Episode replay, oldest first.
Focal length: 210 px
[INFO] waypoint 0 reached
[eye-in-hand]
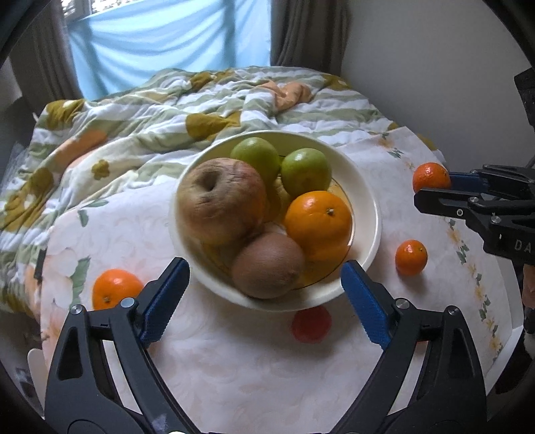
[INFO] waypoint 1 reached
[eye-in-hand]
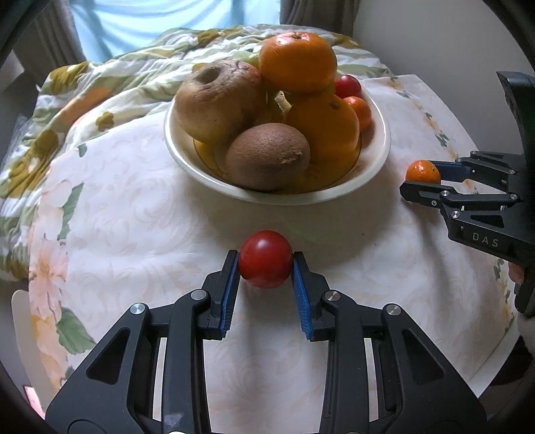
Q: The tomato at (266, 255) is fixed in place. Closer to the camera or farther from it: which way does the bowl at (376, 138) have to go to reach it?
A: Closer.
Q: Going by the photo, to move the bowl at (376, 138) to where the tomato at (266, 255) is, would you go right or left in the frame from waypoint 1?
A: Left.
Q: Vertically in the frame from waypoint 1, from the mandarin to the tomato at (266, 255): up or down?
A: Down.
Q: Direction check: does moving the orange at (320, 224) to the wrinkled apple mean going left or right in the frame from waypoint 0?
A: Left.
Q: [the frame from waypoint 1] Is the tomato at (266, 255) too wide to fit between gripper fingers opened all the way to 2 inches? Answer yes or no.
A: No.
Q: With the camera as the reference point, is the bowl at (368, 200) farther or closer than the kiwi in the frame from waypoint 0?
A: Farther.
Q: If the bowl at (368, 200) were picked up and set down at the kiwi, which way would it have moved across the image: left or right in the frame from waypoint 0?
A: Left.
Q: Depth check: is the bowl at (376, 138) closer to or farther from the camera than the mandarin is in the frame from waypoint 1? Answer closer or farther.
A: Farther.
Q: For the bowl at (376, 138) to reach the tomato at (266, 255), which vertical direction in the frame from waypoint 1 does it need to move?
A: Down.
